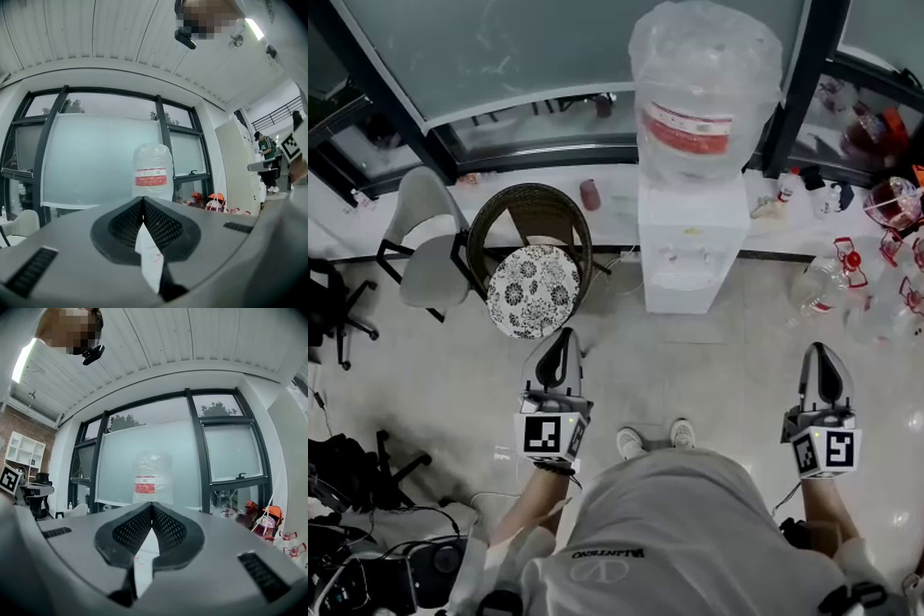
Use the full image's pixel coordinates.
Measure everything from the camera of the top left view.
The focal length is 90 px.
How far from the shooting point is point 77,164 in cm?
83.1

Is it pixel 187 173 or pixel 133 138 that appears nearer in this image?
pixel 133 138

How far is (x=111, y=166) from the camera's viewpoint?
0.996 meters

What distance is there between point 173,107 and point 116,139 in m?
1.376

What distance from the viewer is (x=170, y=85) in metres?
1.400

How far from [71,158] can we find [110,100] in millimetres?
1071

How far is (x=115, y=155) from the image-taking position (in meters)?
1.050

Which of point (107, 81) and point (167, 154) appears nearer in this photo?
point (167, 154)

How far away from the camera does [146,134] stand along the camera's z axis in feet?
4.269

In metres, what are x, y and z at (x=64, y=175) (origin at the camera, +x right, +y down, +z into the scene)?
(-1.019, 0.258, 0.736)

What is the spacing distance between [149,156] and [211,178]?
1.531m

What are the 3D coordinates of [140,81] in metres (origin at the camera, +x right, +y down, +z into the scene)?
(-0.181, -1.205, 1.247)

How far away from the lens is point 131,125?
1244mm

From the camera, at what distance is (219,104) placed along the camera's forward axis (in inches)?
80.08

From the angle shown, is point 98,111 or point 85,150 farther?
point 98,111

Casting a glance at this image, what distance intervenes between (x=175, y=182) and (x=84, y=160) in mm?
1209

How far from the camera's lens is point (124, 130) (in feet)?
3.854
